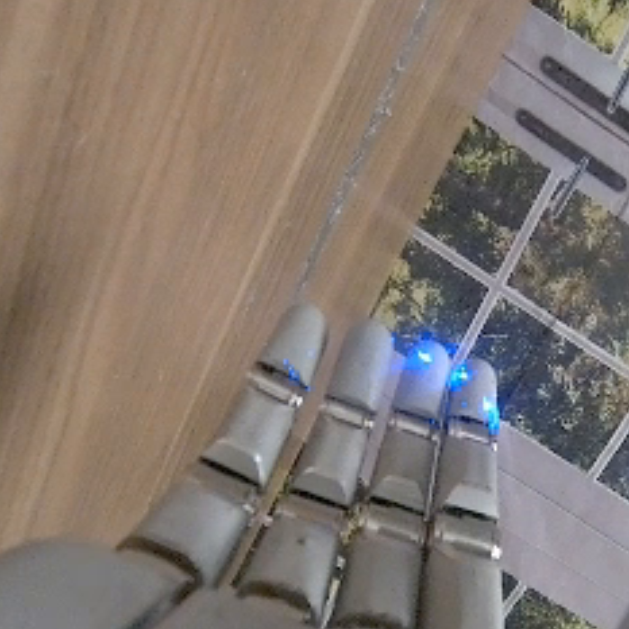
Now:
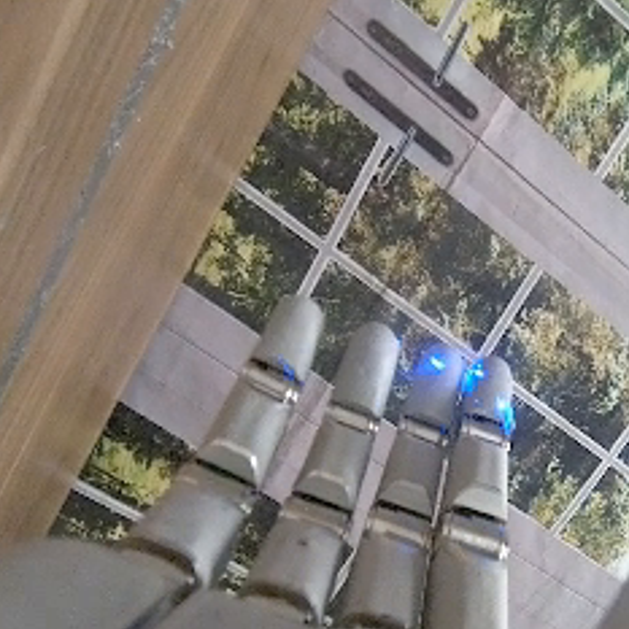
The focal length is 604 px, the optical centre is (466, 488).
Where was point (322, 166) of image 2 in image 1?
[494, 206]
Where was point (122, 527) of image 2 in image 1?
hidden
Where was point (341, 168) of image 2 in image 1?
[512, 206]
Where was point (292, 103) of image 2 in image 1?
[467, 149]
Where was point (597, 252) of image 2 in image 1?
out of view
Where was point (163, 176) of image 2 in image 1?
[363, 235]
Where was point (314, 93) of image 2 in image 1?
[488, 136]
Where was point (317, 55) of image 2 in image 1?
[491, 99]
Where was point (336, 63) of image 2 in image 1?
[508, 104]
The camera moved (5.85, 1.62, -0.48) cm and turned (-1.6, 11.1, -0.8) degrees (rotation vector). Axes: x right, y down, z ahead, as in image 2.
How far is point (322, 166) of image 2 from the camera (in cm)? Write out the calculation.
In image 1: (494, 206)
Lens distortion: small, but non-square pixels can throw off triangulation
Depth ≈ 60.4 cm
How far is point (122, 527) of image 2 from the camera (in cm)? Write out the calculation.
In image 1: hidden, so can't triangulate
Depth ≈ 73.5 cm
